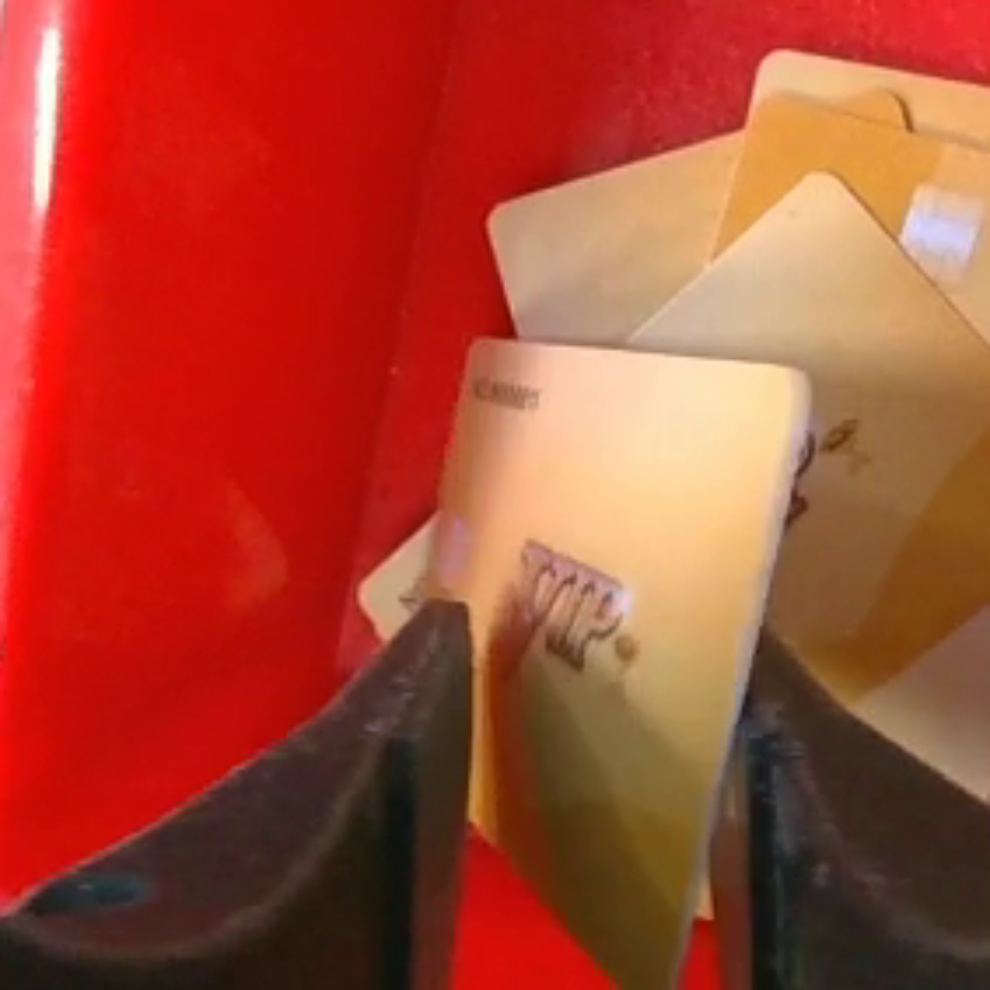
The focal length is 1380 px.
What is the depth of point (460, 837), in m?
0.131
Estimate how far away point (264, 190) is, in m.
0.148
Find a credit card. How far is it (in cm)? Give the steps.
Position in the image: (617, 484)
Edge pixels: (526, 875), (647, 354)
Apparent span = √((647 − 526)² + (875 − 354)²) = 535 px
True span ≈ 5.1 cm
Distance from the camera = focal length × true span ÷ apparent span = 1380 × 5.1 ÷ 535 = 13.2 cm
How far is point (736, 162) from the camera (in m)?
0.173
